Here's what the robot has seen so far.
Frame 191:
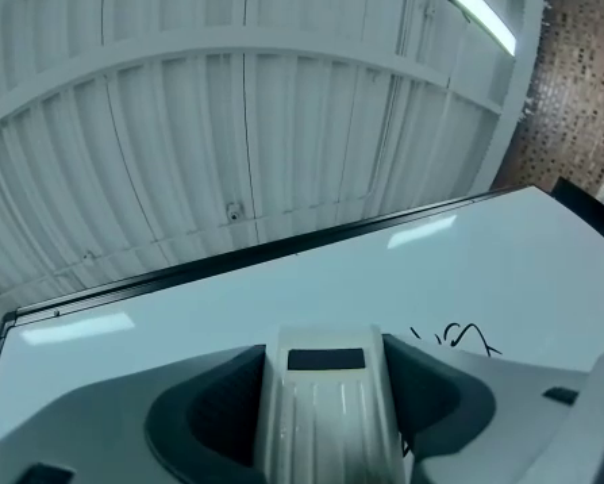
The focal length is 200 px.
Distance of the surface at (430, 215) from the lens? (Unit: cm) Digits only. 22
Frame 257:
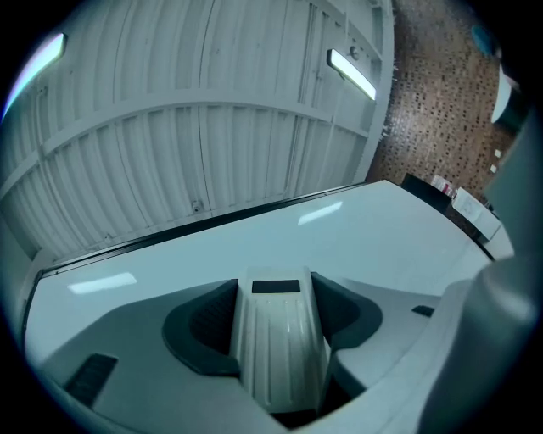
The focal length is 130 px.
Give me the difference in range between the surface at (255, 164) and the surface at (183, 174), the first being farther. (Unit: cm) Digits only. 35
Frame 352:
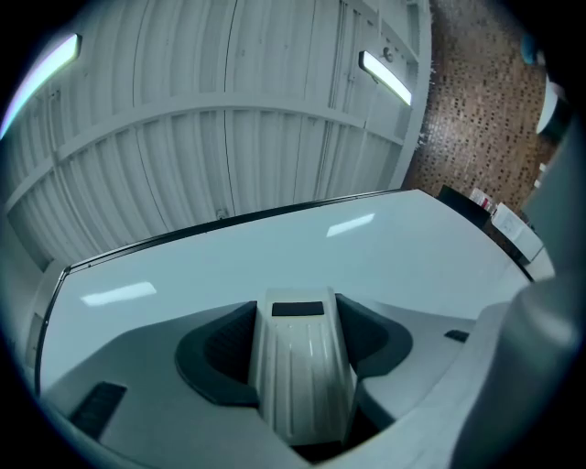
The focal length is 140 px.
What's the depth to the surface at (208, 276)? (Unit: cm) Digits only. 12
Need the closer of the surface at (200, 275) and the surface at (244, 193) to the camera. surface at (200, 275)
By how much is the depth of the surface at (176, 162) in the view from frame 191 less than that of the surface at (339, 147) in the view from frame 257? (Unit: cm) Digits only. 83
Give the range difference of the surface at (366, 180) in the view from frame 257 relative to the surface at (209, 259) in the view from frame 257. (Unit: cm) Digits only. 205
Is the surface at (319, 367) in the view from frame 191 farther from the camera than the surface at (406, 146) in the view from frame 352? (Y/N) N
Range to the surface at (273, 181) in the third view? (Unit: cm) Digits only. 142
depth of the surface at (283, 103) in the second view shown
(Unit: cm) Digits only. 101
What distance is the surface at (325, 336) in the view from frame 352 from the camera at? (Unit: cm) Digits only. 7
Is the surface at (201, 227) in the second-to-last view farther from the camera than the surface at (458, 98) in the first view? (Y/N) N
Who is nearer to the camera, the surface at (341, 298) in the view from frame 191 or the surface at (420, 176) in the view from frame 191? surface at (341, 298) in the view from frame 191
